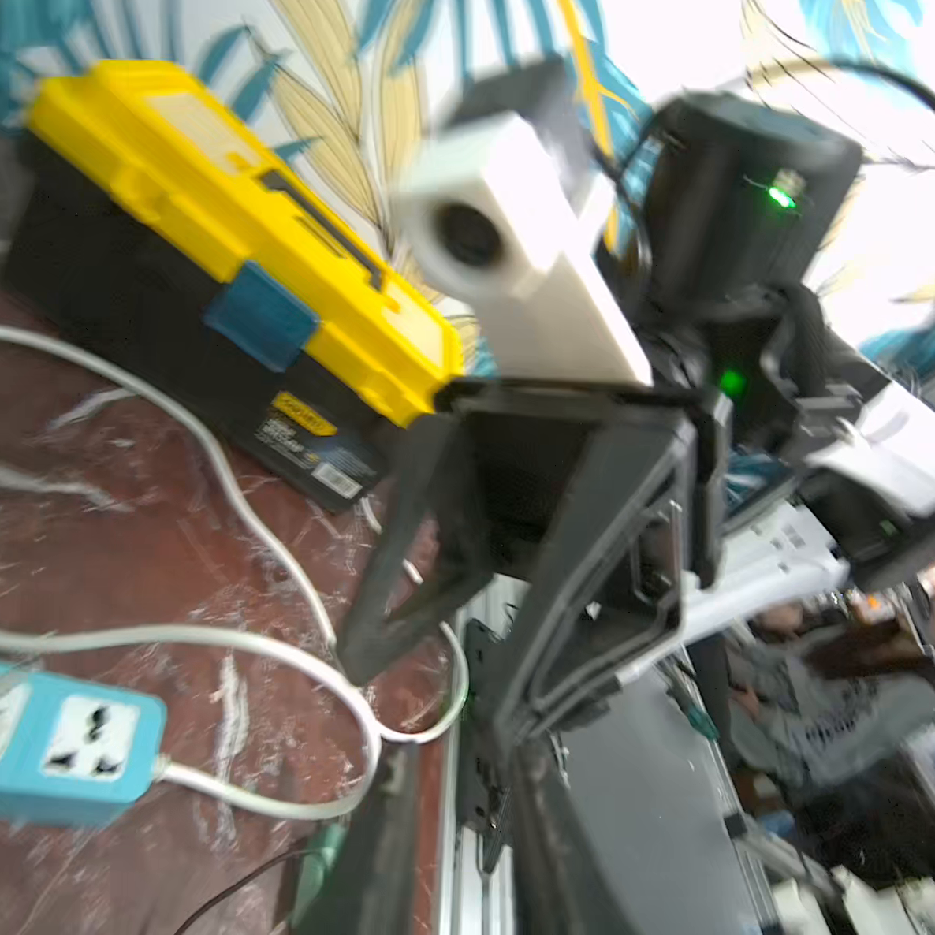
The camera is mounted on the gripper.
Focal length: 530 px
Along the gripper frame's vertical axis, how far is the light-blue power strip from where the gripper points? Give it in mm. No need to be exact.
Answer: down by 133
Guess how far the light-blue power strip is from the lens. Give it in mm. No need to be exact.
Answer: 232
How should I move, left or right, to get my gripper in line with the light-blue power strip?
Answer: left
